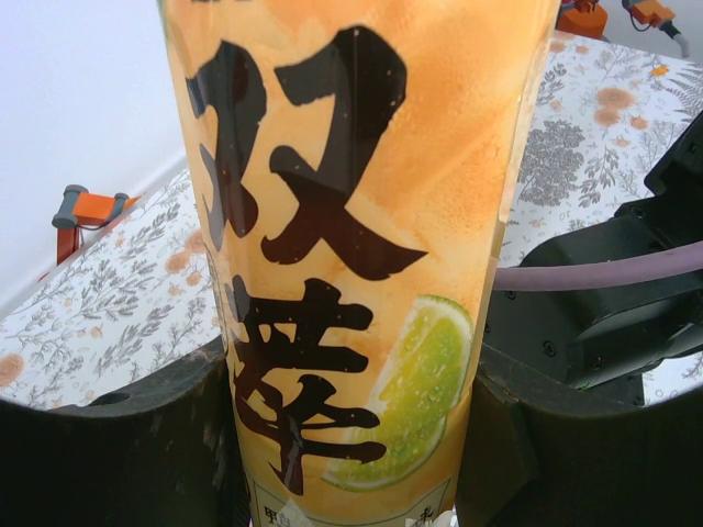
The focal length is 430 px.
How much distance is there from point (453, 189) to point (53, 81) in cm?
59.4

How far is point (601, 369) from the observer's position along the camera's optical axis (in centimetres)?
16.1

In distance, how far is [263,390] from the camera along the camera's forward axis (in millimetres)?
88

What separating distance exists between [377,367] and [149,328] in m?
0.479

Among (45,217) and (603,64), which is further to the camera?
(603,64)

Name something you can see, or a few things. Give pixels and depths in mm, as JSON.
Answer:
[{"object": "amber bottle", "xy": [363, 220], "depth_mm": 67}]

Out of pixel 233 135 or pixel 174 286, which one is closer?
pixel 233 135

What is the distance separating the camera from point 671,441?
4.3 centimetres

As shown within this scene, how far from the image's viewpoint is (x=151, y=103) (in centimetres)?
59.6

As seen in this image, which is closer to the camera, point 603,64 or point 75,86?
point 75,86

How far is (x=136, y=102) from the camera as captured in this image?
22.86 inches

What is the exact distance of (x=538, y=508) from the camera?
0.226 ft

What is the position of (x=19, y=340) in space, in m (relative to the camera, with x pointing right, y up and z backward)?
(-0.396, -0.092, -0.513)

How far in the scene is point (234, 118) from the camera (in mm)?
64

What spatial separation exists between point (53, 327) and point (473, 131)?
596 millimetres

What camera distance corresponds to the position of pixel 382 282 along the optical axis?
0.238ft

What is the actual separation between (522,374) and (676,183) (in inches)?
5.80

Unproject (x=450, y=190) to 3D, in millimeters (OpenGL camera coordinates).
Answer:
(16, 12, -67)
